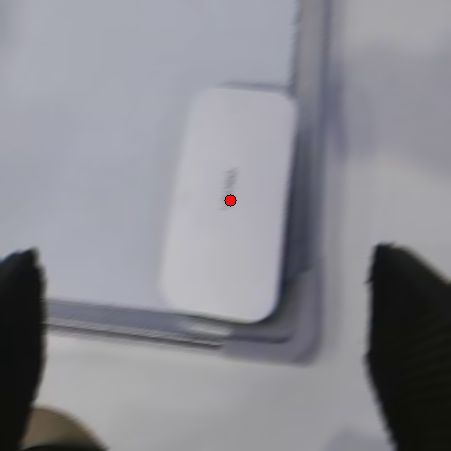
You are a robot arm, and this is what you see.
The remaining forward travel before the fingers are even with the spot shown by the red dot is 20 cm.
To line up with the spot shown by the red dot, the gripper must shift right.
